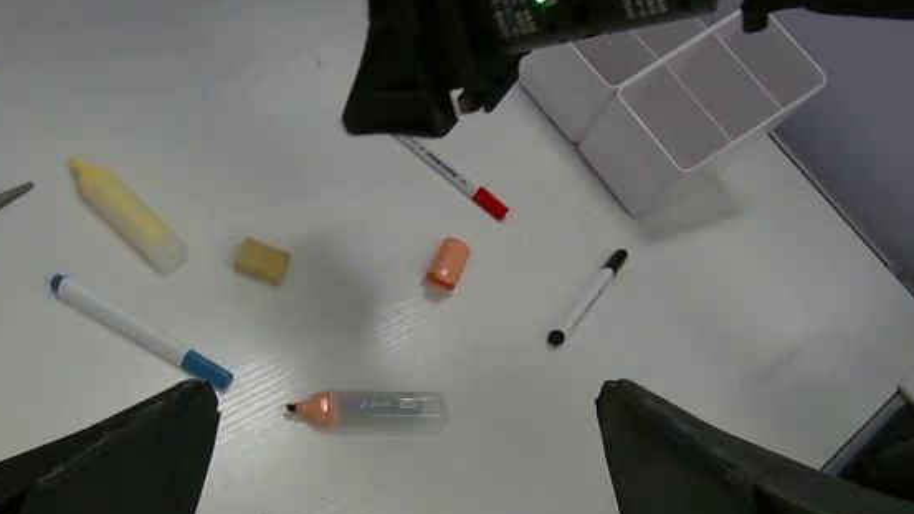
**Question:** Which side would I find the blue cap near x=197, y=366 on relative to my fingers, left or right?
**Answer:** Left.

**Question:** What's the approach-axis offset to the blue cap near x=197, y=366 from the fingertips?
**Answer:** 14.2 cm.

